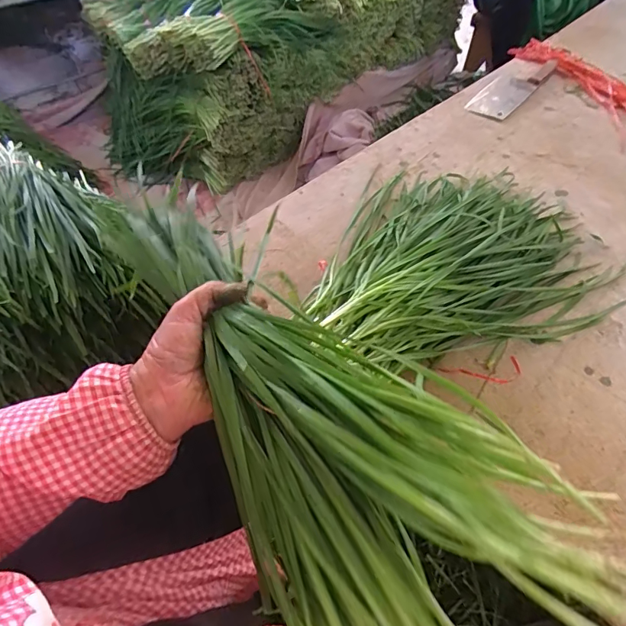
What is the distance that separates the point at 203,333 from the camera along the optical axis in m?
0.322

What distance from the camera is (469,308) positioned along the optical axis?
0.515 meters

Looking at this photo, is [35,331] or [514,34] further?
[514,34]

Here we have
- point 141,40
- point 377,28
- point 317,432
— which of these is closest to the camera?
point 317,432

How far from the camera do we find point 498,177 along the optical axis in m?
0.735

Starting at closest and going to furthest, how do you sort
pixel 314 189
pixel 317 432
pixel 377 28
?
pixel 317 432, pixel 314 189, pixel 377 28

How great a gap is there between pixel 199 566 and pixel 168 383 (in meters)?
0.180

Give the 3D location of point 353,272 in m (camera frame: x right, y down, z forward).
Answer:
(0.050, -0.050, 0.550)

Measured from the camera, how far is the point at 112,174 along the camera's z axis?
4.686 ft

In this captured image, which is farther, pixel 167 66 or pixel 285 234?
pixel 167 66

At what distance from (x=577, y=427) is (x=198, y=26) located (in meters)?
1.147

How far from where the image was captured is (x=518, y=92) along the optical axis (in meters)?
0.917

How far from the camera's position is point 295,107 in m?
1.313

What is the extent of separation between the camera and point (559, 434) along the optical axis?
18.09 inches

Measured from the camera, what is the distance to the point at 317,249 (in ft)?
2.104

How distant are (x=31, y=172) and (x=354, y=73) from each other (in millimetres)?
999

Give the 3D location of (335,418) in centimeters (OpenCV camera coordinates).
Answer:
(1.4, 6.5, 27.5)

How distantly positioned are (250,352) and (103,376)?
10.1 centimetres

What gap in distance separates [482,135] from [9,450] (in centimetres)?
84.7

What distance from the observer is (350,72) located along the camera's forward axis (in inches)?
53.41

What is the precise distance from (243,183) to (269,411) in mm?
1227

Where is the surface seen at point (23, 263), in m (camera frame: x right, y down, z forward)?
(-0.412, -0.070, 0.634)
